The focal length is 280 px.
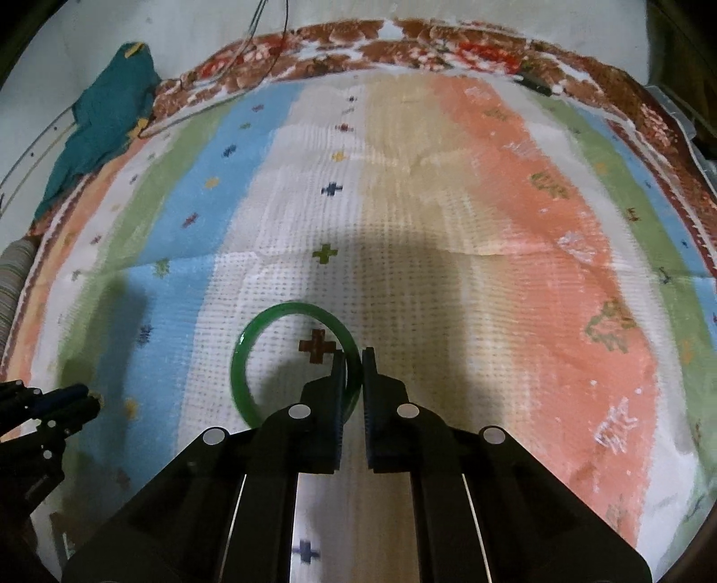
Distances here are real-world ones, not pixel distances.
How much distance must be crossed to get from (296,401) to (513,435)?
113 mm

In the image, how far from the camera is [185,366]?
14.5cm

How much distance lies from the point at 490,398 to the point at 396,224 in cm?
12.1

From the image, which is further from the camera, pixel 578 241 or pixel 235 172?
pixel 235 172

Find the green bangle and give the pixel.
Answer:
(251, 341)

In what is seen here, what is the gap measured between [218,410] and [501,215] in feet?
0.730

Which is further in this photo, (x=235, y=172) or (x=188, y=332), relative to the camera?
(x=235, y=172)

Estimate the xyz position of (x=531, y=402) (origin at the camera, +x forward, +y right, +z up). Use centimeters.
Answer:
(11.5, 9.1, -5.8)

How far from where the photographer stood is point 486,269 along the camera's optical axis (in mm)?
154

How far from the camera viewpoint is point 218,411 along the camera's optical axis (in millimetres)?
130

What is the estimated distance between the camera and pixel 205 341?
5.96 inches

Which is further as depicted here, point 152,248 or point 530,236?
point 152,248

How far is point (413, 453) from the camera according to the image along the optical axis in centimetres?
6.6

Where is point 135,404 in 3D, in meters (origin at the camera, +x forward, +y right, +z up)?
(0.134, -0.156, -0.078)

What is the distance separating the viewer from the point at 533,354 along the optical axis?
0.417 ft

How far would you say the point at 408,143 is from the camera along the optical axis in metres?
0.231

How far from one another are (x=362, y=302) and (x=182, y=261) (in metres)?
0.151

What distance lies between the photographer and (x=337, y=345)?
0.144 meters
